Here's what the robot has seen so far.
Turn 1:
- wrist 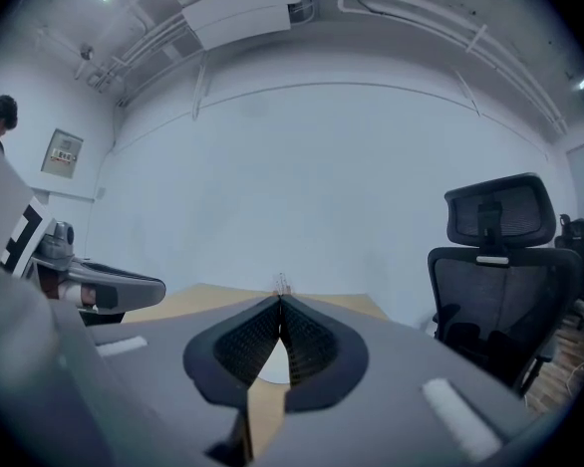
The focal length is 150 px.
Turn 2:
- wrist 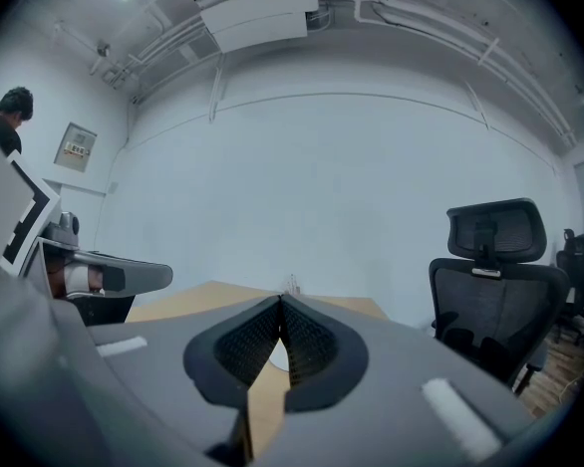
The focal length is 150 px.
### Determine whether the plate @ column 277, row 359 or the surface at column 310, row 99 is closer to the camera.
the plate @ column 277, row 359

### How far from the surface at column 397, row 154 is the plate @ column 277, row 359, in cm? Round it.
115cm

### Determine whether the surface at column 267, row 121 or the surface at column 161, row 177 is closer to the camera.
the surface at column 267, row 121

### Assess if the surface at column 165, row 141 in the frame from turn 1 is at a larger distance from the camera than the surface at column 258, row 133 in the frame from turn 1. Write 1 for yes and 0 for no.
1

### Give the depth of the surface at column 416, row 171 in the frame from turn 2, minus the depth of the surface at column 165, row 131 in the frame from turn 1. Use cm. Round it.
-25cm

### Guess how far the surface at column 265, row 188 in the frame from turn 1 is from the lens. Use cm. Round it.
82cm

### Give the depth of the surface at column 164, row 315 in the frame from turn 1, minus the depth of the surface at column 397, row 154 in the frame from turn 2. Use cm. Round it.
-32cm

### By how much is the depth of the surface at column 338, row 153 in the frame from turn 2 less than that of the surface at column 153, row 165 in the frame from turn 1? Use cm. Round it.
17cm

